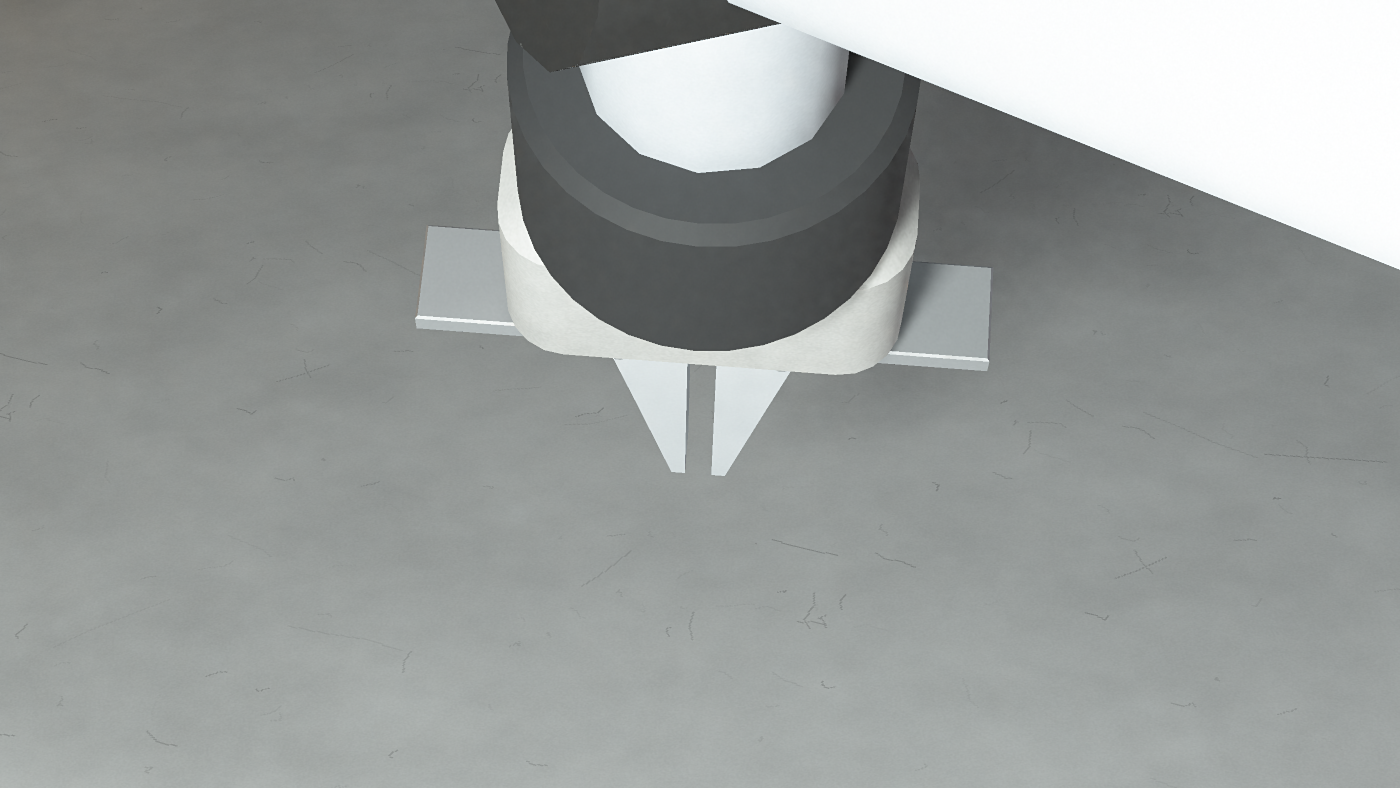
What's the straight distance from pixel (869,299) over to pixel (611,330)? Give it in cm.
Around 5.5 cm.
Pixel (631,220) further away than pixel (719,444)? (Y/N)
N.
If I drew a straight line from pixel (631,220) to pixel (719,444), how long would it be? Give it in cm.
Around 17.5 cm.
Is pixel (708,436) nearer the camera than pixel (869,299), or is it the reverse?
Pixel (869,299).
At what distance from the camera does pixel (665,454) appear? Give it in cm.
Around 70.4 cm.
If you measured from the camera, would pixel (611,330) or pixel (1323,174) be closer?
Pixel (1323,174).
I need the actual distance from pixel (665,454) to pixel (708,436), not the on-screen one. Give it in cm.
Around 29.7 cm.
